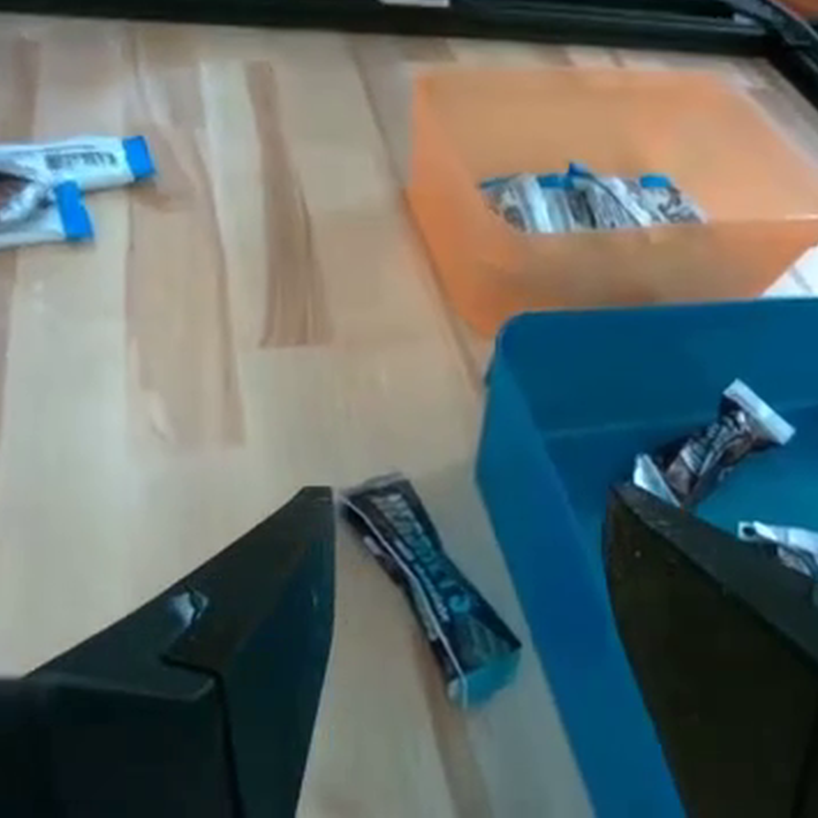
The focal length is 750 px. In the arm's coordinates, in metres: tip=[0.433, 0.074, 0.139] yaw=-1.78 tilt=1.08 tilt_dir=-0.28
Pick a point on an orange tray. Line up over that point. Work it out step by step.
Orange tray: pixel (620, 208)
Spot straight below the gripper: (387, 789)
Offset right in the image ≈ 0.111 m
Offset up in the image ≈ 0.272 m
Image right, in the arm's axes = (cos(yaw), sin(yaw)) = (cos(-1.78), sin(-1.78)) = (-0.208, -0.978)
Image up, in the arm's axes = (-sin(yaw), cos(yaw)) = (0.978, -0.208)
Move = offset right × image right + offset up × image up = 0.111 × (-0.208, -0.978) + 0.272 × (0.978, -0.208) = (0.243, -0.165) m
New position = tip + move = (0.433, 0.074) + (0.243, -0.165) = (0.676, -0.091) m
Length of the move = √(0.243² + (-0.165)²) = 0.294 m
Lined up to begin with (within 0.02 m)? 0.294 ≥ 0.02, so no
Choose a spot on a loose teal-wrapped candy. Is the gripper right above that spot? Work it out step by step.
Loose teal-wrapped candy: pixel (432, 586)
Spot straight below the gripper: (387, 789)
Offset right in the image ≈ 0.011 m
Offset up in the image ≈ 0.055 m
Image right, in the arm's axes = (cos(yaw), sin(yaw)) = (cos(-1.78), sin(-1.78)) = (-0.208, -0.978)
Image up, in the arm's axes = (-sin(yaw), cos(yaw)) = (0.978, -0.208)
Move = offset right × image right + offset up × image up = 0.011 × (-0.208, -0.978) + 0.055 × (0.978, -0.208) = (0.052, -0.022) m
New position = tip + move = (0.433, 0.074) + (0.052, -0.022) = (0.485, 0.052) m
Length of the move = √(0.052² + (-0.022)²) = 0.056 m
Lined up (within 0.02 m)? 0.056 ≥ 0.02, so no
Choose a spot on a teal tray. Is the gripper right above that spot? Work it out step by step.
Teal tray: pixel (816, 531)
Spot straight below the gripper: (387, 789)
Offset right in the image ≈ 0.175 m
Offset up in the image ≈ 0.104 m
Image right, in the arm's axes = (cos(yaw), sin(yaw)) = (cos(-1.78), sin(-1.78)) = (-0.208, -0.978)
Image up, in the arm's axes = (-sin(yaw), cos(yaw)) = (0.978, -0.208)
Move = offset right × image right + offset up × image up = 0.175 × (-0.208, -0.978) + 0.104 × (0.978, -0.208) = (0.065, -0.193) m
New position = tip + move = (0.433, 0.074) + (0.065, -0.193) = (0.498, -0.119) m
Length of the move = √(0.065² + (-0.193)²) = 0.204 m
Lined up (within 0.02 m)? 0.204 ≥ 0.02, so no
